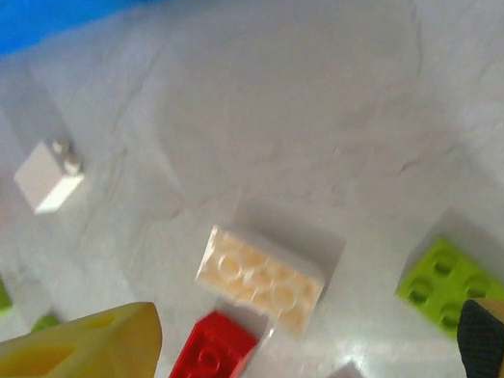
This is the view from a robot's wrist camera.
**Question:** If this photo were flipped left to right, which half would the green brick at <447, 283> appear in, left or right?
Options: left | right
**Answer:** left

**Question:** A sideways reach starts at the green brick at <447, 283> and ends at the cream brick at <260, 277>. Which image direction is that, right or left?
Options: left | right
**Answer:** left

